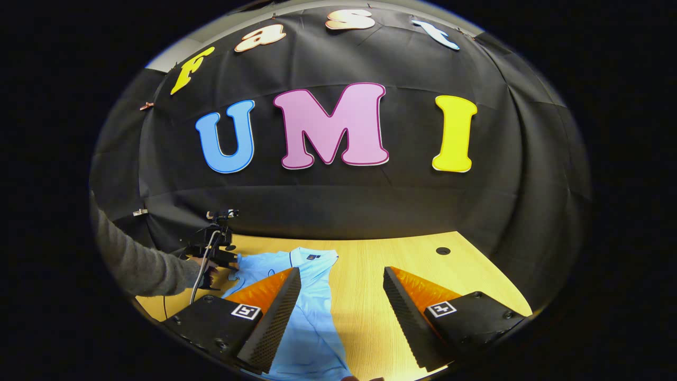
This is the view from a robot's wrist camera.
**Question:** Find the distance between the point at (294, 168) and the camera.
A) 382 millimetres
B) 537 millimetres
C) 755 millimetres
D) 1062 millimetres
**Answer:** B

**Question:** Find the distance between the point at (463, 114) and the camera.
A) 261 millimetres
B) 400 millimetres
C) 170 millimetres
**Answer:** B

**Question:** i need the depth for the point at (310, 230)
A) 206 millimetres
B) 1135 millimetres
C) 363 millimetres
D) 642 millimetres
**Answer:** D

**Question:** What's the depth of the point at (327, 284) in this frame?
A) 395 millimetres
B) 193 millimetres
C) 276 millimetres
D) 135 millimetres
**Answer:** A

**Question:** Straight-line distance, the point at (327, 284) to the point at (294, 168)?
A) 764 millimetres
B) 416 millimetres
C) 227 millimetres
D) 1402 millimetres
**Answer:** B

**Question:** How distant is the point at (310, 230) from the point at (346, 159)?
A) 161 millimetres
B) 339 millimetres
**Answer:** B

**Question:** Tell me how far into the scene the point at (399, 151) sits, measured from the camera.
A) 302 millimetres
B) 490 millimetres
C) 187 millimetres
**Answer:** B

